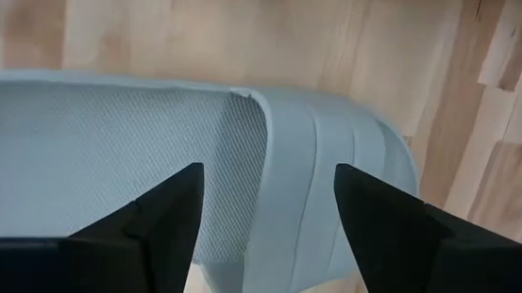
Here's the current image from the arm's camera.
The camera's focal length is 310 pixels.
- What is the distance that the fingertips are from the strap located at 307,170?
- 25 mm.
